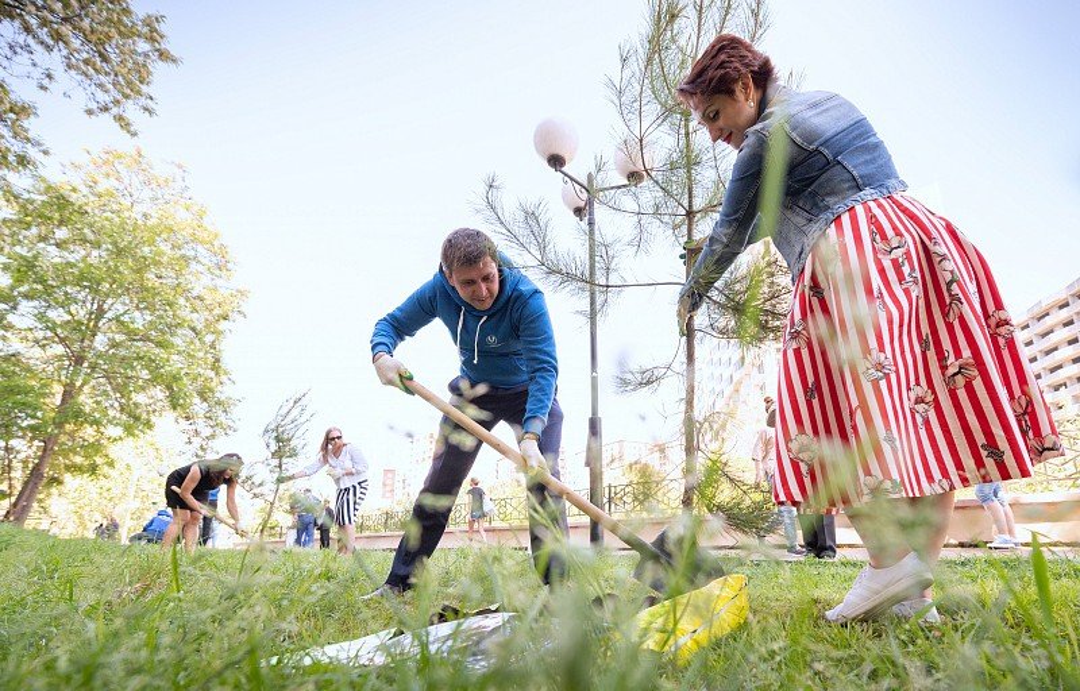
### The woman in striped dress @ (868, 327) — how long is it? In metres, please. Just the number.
1.55

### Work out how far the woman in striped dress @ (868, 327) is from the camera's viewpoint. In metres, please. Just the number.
1.70

